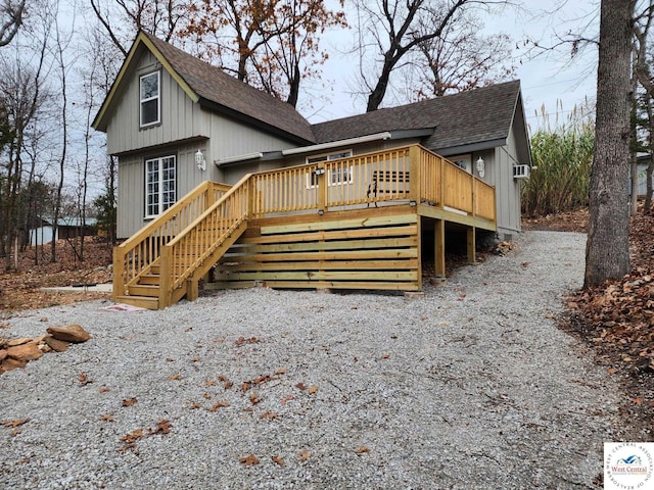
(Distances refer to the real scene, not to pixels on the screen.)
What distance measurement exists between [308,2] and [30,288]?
17381 millimetres

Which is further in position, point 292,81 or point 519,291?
point 292,81

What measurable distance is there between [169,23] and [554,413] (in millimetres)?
21653

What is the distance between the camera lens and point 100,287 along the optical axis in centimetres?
951

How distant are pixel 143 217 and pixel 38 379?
9092mm

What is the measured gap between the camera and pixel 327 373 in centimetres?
368

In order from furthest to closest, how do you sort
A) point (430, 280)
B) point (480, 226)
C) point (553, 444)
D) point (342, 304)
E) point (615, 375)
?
point (480, 226) → point (430, 280) → point (342, 304) → point (615, 375) → point (553, 444)

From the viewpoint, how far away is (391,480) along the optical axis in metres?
2.29

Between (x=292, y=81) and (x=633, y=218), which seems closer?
(x=633, y=218)

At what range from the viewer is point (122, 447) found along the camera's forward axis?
2.69 meters

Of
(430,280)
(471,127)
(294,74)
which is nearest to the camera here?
(430,280)

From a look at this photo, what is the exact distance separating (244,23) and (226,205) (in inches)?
602

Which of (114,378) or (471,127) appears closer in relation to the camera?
(114,378)

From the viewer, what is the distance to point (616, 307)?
4691 mm

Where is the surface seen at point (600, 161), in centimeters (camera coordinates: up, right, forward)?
(116, 382, 578)

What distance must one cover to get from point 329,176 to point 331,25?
16.2 meters

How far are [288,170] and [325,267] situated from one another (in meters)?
2.03

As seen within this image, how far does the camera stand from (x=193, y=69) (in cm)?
1205

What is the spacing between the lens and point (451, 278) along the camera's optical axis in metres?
8.05

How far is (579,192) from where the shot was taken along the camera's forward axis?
15.8 meters

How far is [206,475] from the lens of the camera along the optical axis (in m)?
2.40

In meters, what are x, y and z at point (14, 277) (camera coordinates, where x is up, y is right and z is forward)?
(-1.00, -9.70, 12.86)

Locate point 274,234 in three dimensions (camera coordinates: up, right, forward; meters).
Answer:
(0.21, -1.03, 8.06)
